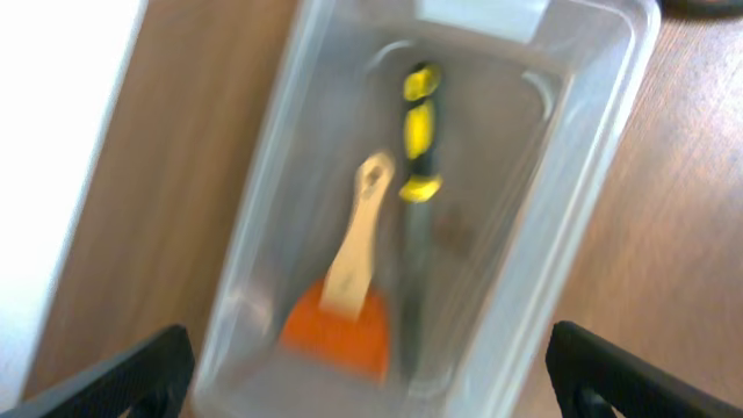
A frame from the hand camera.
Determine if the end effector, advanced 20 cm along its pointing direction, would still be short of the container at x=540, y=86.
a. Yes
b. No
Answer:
a
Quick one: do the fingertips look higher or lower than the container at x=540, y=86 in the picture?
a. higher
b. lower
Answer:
b
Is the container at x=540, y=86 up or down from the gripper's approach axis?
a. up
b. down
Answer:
a
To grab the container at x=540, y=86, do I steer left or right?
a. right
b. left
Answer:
a
